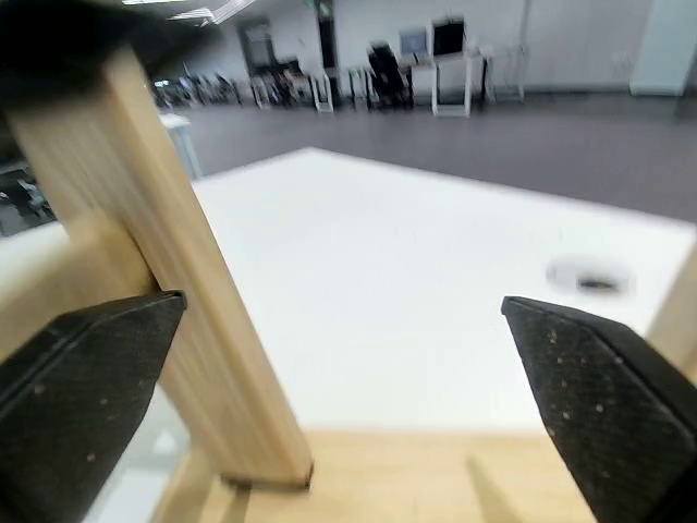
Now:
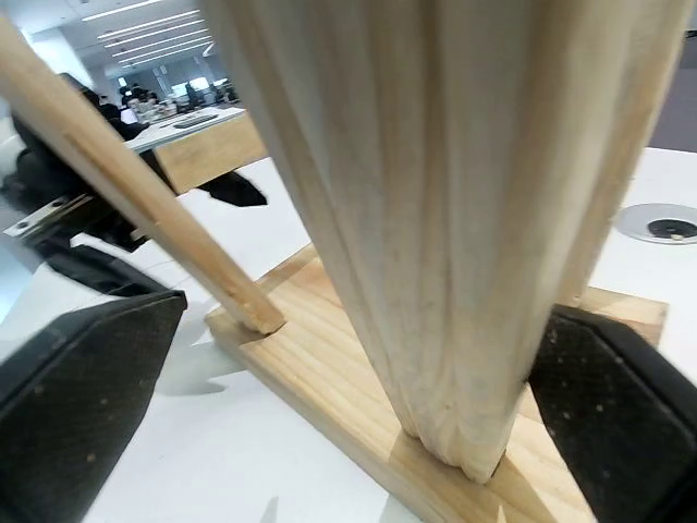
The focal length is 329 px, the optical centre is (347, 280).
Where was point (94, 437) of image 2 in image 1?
on the gripper
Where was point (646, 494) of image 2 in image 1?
on the gripper
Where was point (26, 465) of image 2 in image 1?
on the gripper
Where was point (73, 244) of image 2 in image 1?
out of view
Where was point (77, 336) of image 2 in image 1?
on the gripper
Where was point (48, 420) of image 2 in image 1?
on the gripper
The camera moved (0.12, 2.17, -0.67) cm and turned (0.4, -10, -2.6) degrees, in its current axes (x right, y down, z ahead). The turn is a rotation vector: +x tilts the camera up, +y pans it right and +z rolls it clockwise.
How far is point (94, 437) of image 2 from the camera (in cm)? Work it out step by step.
Same point in image 1: it moves with the camera, so can't triangulate
Estimated depth ≈ 6.8 cm
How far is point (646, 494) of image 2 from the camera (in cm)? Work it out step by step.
Same point in image 1: it moves with the camera, so can't triangulate
Estimated depth ≈ 5.4 cm
